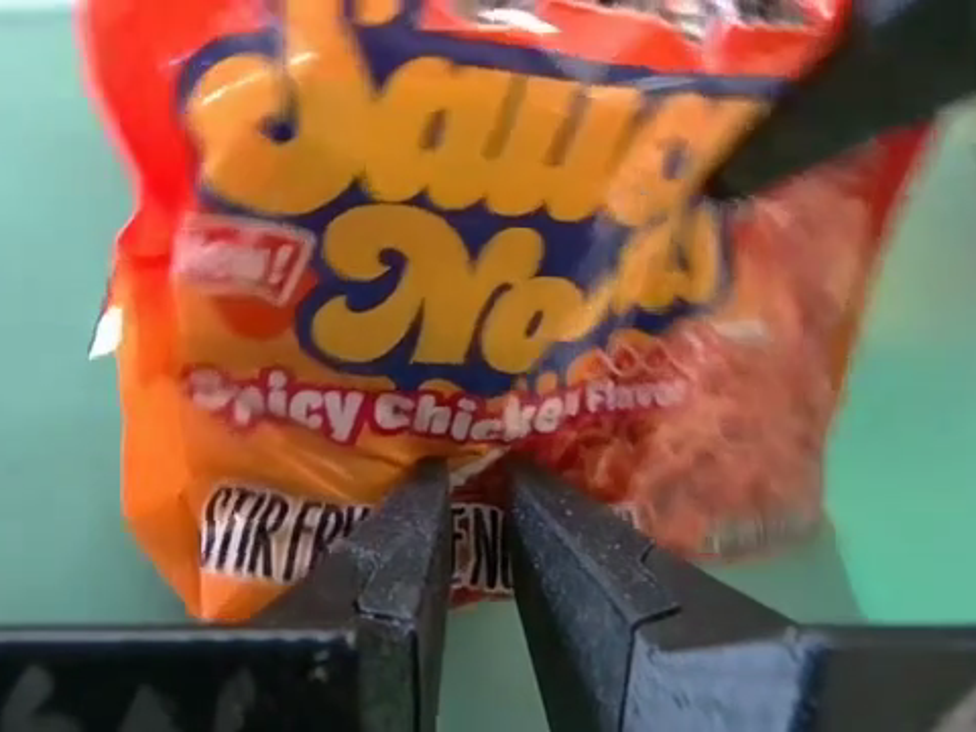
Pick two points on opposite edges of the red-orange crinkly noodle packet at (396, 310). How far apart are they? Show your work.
Actual size ≈ 12.2 cm
Opposite edges: (112, 310), (861, 310)
Size in the image = 861 − 112 = 749 px
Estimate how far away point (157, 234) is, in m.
0.088
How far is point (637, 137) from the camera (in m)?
0.084
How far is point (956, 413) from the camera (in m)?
0.163
